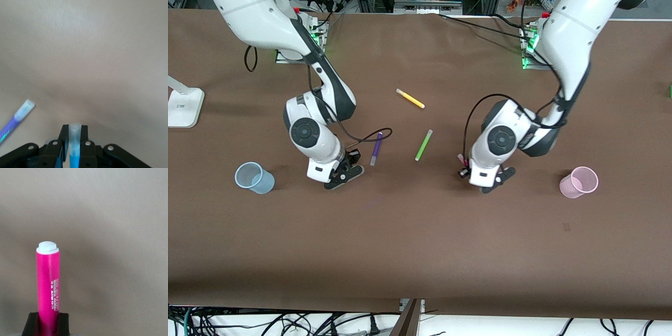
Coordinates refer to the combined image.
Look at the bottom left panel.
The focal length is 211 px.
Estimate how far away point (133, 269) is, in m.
0.198
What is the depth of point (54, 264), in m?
0.142
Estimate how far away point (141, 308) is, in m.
0.207
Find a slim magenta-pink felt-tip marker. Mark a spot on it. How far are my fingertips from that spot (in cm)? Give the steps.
Where the fingertips would meet: at (48, 326), depth ≈ 16.4 cm
Slim magenta-pink felt-tip marker: at (48, 287), depth ≈ 14.5 cm
Forward = object depth − fingertip depth = 14.5 − 16.4 = -1.9 cm
Right of the fingertips ≈ 0.1 cm
Down from the fingertips ≈ -3.4 cm
Total distance = √(forward² + right² + down²) = √((-1.9)² + 0.1² + (-3.4)²) = 3.9 cm
